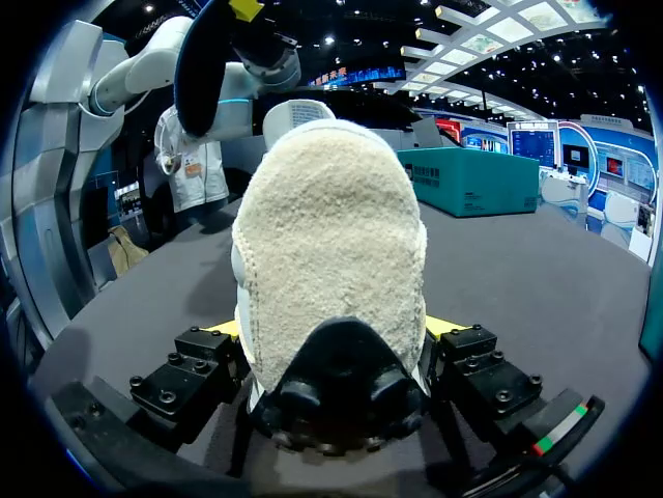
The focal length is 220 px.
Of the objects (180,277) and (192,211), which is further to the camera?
(192,211)

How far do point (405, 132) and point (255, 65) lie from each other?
2.626m

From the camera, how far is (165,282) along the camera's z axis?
0.715 ft

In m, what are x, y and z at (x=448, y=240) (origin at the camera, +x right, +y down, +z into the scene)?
(0.163, 0.002, 0.292)

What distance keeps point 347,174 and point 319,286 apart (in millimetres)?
34

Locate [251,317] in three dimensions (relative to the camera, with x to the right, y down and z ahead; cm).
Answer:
(-2.7, 2.5, 6.2)

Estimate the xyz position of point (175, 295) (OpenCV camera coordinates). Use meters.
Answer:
(-0.180, 0.063, 0.192)

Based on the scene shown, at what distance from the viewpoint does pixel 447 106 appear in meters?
5.481

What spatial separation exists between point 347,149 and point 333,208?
19 mm

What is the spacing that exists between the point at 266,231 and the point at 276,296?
0.019 metres

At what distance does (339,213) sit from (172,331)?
0.184 meters

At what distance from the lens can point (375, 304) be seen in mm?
63

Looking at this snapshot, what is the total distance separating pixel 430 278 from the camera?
0.668 feet

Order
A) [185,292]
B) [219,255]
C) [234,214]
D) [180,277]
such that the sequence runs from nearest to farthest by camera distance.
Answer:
[185,292], [180,277], [219,255], [234,214]

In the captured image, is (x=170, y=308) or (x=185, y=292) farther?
(x=185, y=292)

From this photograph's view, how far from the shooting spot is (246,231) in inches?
2.55

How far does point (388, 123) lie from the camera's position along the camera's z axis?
94.79 inches

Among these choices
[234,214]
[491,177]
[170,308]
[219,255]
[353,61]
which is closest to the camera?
[170,308]

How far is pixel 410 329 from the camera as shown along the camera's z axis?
0.066 m

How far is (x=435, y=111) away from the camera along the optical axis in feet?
18.268

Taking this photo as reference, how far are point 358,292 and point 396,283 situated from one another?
1.2 cm

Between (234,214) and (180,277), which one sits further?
(234,214)

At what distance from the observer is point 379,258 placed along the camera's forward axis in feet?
0.213
